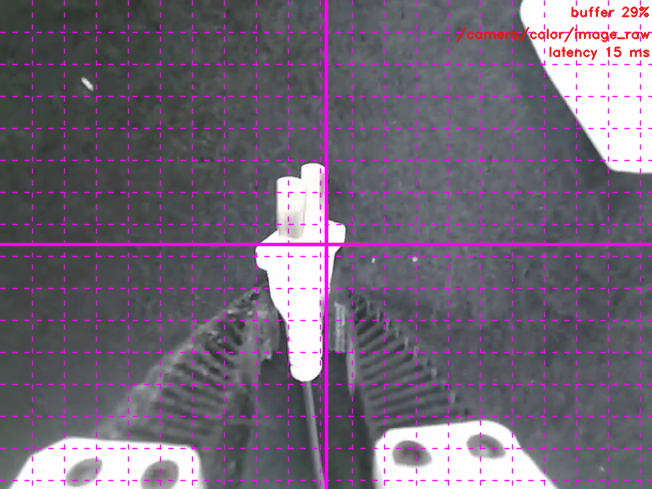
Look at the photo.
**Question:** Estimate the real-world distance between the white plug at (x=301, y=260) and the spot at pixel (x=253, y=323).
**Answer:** ~2 cm

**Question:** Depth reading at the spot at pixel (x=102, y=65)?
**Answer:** It's 11 cm away.

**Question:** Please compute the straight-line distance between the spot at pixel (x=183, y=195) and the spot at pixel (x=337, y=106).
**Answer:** The distance is about 4 cm.

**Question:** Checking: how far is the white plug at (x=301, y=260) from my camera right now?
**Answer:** About 11 cm from the camera.

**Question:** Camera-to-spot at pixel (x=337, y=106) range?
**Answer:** I'd estimate 11 cm.

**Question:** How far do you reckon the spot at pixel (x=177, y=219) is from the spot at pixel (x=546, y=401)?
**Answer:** That's roughly 11 cm.

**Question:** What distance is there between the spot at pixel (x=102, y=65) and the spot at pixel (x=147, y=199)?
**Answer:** Approximately 3 cm.

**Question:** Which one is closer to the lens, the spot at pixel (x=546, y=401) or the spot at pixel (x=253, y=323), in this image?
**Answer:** The spot at pixel (x=253, y=323), I think.

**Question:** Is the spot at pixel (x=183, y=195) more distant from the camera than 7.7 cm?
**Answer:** Yes

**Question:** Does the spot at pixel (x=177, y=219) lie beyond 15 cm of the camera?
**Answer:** No

